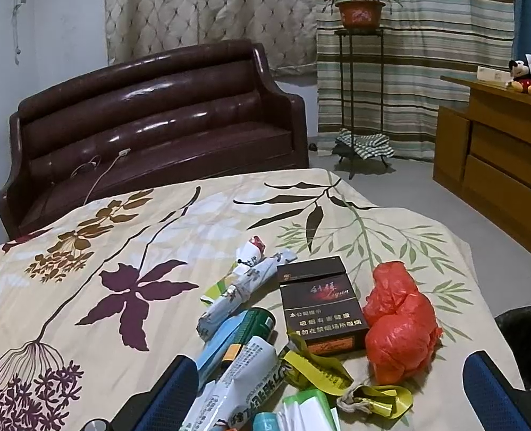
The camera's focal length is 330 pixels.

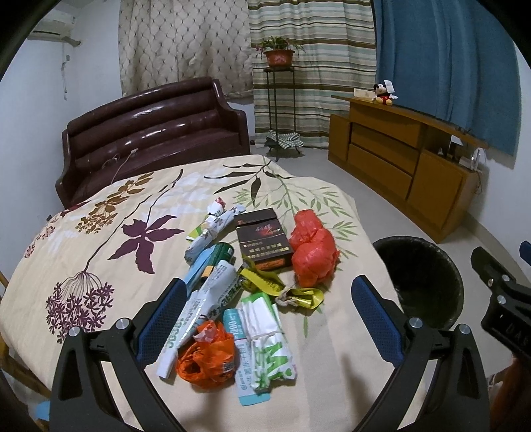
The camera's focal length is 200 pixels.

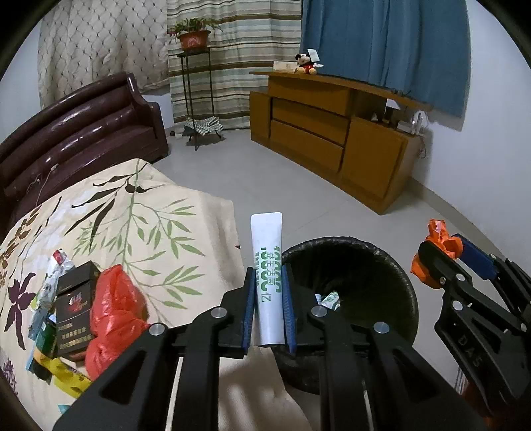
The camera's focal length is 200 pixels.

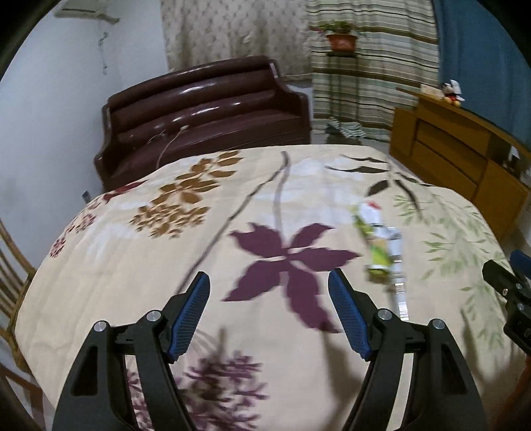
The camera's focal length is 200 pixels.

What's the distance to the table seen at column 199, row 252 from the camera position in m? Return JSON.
{"estimate_m": 0.21}
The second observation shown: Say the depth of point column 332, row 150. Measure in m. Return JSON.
{"estimate_m": 1.83}
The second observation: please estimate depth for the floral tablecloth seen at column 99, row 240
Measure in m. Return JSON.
{"estimate_m": 0.27}
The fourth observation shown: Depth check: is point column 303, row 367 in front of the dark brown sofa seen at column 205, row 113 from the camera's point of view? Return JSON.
{"estimate": true}
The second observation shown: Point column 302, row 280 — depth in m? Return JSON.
{"estimate_m": 0.19}
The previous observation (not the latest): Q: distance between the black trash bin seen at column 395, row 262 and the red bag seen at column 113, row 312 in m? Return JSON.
{"estimate_m": 0.36}
